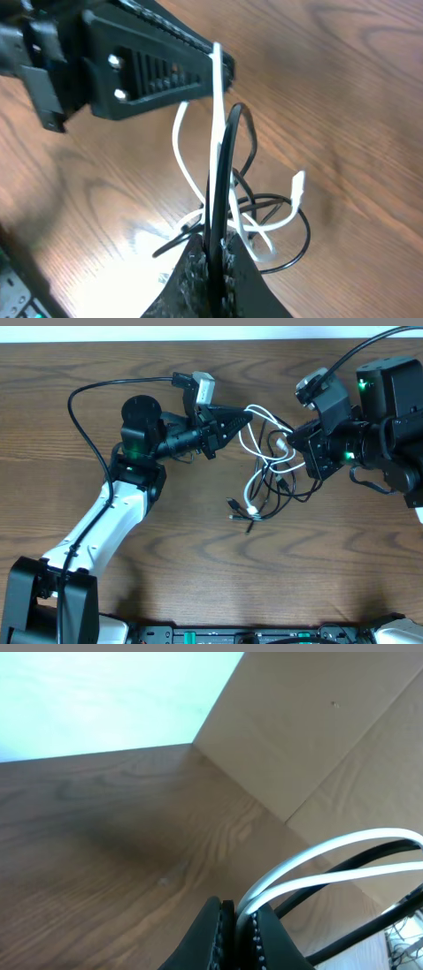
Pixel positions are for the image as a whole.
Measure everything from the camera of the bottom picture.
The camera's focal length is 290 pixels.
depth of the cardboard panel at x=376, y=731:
73 centimeters.
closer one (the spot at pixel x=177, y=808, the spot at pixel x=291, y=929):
The spot at pixel x=291, y=929.
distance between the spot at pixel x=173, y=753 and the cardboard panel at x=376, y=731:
57 centimeters.
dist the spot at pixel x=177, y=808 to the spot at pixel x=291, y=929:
34 centimeters.
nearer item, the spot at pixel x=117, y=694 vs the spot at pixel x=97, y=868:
The spot at pixel x=97, y=868.
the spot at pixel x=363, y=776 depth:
77 centimeters.
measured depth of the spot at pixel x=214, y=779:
87 centimeters.
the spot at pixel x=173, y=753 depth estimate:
85 centimeters.
